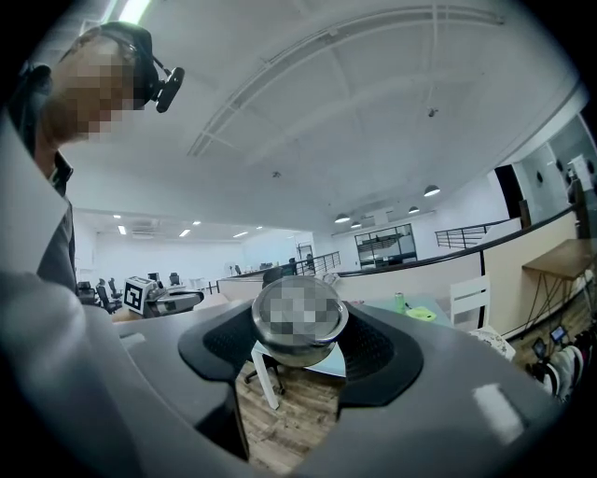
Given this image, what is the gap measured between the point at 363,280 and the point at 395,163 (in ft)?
15.182

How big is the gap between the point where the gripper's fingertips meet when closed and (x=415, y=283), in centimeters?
132.9

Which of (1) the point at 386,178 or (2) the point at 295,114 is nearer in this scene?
(2) the point at 295,114

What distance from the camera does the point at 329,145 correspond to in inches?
119.77

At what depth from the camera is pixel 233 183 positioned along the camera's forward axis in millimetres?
3022

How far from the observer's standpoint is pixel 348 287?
1.232 meters

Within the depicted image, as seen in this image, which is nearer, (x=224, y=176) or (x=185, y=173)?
(x=185, y=173)

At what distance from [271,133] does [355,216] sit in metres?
5.878

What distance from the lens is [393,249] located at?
6.297m

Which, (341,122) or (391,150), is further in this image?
(391,150)

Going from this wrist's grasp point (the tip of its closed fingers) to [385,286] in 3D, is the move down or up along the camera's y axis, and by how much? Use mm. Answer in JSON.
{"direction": "down", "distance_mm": 416}

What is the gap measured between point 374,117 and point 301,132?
5.266 feet

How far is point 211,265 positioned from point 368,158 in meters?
8.374

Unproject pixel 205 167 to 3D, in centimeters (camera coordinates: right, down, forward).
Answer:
(-199.7, -136.7, 246.3)

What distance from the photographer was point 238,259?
7057 mm

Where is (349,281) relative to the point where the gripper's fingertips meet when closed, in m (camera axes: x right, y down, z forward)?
(0.466, 0.408, 1.126)

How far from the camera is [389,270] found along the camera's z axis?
1068mm

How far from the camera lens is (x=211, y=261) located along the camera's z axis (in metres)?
6.610

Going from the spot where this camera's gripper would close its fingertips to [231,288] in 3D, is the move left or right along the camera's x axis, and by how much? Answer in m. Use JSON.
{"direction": "left", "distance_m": 1.162}

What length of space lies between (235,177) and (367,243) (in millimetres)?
6453

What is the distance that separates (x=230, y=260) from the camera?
699.4 centimetres

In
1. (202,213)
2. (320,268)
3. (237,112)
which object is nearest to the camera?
(237,112)

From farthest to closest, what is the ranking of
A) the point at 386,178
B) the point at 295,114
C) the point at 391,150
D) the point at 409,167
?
the point at 386,178
the point at 409,167
the point at 391,150
the point at 295,114

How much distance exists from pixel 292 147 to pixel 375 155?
245.2 cm

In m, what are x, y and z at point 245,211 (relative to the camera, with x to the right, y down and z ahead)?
(-1.357, -0.521, 3.317)

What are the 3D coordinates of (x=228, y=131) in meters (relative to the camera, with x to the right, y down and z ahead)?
(-1.345, -1.882, 2.093)

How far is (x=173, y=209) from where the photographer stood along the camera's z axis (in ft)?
6.631
